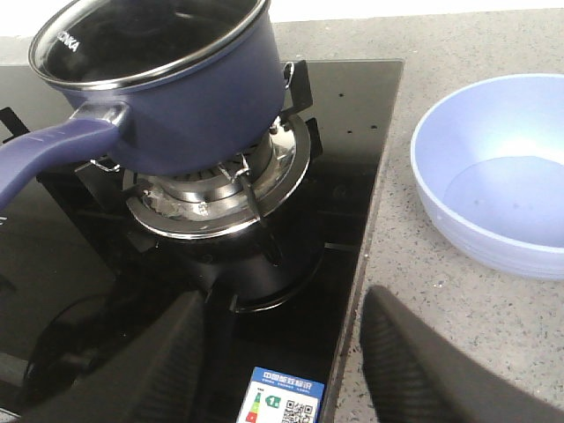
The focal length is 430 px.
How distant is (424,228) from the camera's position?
1.060 ft

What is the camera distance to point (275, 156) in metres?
0.392

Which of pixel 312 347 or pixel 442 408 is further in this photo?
pixel 312 347

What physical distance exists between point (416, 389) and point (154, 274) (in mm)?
294

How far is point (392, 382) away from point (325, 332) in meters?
0.195

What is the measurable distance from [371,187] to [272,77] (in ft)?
0.389

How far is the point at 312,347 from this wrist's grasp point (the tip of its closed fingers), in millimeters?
171

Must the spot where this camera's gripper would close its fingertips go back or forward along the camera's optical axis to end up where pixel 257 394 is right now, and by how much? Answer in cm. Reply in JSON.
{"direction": "forward", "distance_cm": 14.6}

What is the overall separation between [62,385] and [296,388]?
0.161 meters

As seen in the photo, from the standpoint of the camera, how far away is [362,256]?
1.044ft

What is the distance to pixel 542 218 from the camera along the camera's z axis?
0.299 meters

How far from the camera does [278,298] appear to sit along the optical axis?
304 millimetres

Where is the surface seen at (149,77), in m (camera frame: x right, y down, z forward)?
(-0.079, -0.072, 0.250)

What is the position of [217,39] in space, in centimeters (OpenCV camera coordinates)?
(-4.0, -9.7, 25.7)

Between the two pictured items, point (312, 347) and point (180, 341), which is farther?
point (312, 347)

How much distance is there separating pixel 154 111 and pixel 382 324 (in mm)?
217

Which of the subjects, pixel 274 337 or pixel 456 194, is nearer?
pixel 274 337

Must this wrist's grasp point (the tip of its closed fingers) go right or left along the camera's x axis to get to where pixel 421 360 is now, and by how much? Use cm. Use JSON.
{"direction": "right", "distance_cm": 2.4}

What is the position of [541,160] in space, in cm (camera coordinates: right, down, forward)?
(18.8, -3.0, 31.9)

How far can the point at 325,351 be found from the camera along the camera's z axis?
10.73 inches

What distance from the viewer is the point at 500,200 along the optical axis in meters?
0.315

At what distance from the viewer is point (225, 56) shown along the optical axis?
264 millimetres

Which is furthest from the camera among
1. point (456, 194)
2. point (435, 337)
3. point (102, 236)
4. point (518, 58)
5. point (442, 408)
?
point (518, 58)

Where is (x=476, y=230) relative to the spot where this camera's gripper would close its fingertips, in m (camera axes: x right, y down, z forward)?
(0.101, -0.017, 0.114)

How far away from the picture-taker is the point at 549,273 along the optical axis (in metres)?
0.232

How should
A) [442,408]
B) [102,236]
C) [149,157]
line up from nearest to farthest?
[442,408] < [149,157] < [102,236]

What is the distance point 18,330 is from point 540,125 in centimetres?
41.5
